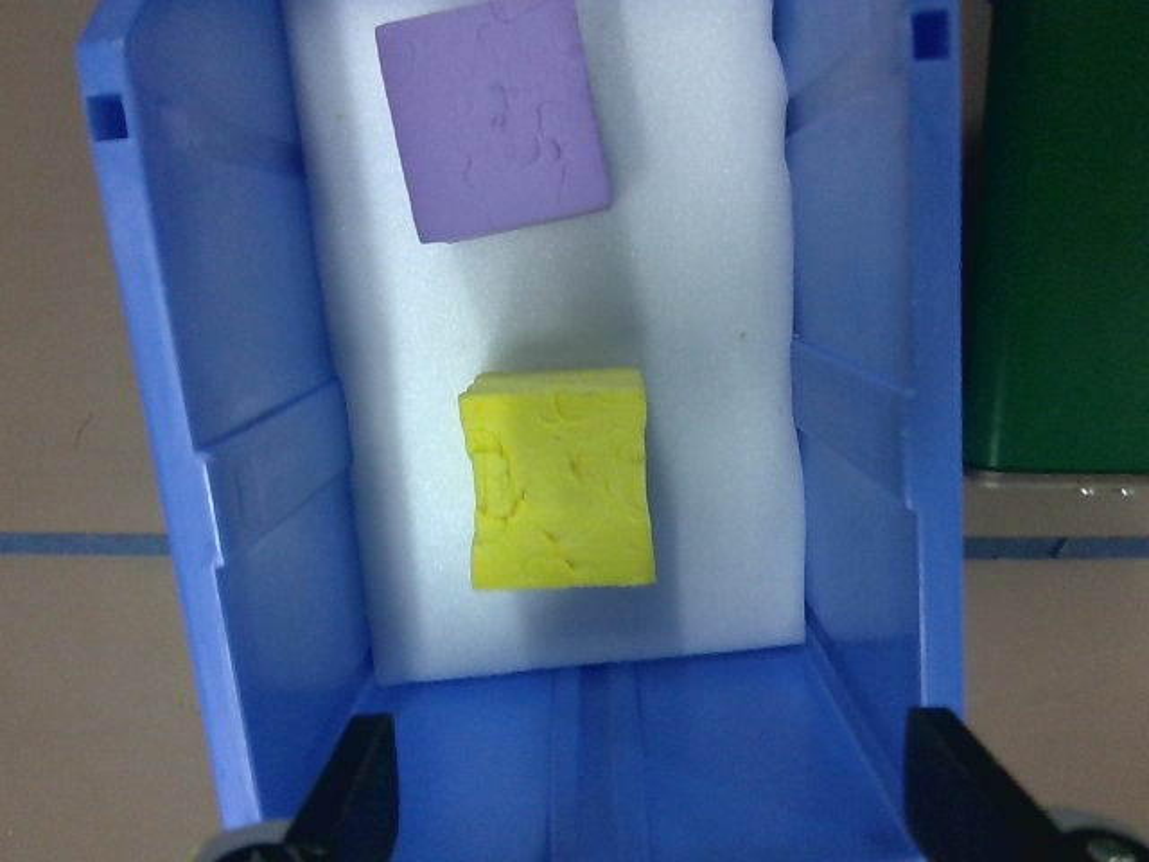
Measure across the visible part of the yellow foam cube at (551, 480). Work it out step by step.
Actual size ≈ 5.2 cm
Opposite edges: (474, 485), (646, 475)
Apparent size = √((646 − 474)² + (485 − 475)²) = 172 px
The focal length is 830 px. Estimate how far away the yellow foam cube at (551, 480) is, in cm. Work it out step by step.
Depth = focal length × actual size / apparent size = 830 × 5.2 / 172 = 25.1 cm
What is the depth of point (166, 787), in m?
0.38
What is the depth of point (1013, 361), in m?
0.27
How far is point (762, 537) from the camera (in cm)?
31.4
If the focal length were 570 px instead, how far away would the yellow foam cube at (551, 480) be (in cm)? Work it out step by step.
Depth = focal length × actual size / apparent size = 570 × 5.2 / 172 = 17.2 cm
